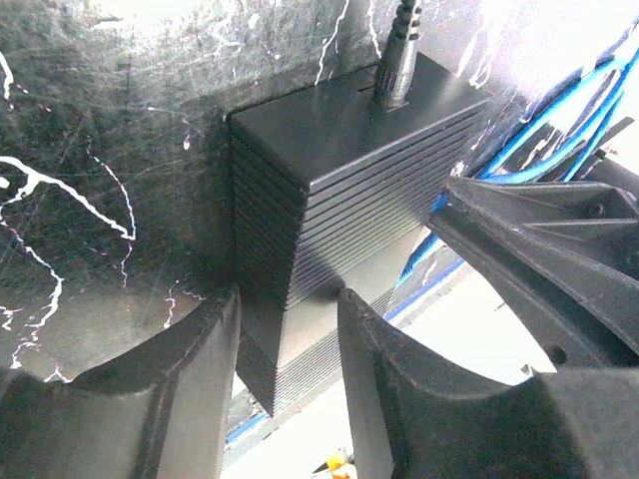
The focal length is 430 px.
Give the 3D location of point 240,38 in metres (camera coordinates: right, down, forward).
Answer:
(-0.016, -0.041, 0.087)

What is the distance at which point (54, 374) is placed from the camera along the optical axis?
0.373 ft

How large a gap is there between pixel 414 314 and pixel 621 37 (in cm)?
24.6

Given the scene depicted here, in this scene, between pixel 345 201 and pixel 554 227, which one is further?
pixel 554 227

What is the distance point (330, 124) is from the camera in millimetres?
99

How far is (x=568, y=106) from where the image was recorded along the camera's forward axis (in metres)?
0.288

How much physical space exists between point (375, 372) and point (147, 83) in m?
0.069

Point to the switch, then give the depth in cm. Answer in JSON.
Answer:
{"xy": [347, 140], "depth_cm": 9.7}

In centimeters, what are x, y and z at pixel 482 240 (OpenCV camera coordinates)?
(6.8, 0.1, 18.6)

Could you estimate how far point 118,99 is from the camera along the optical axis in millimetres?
77

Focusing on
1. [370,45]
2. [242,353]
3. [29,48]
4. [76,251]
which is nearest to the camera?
[29,48]

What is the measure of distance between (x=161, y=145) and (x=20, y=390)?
0.066 m

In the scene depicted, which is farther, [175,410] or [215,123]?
[215,123]

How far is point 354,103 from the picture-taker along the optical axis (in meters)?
0.105

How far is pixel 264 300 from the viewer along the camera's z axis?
0.131 metres

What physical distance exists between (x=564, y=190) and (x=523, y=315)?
61 mm

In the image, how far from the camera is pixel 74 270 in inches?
3.76

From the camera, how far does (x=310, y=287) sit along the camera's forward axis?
124 mm
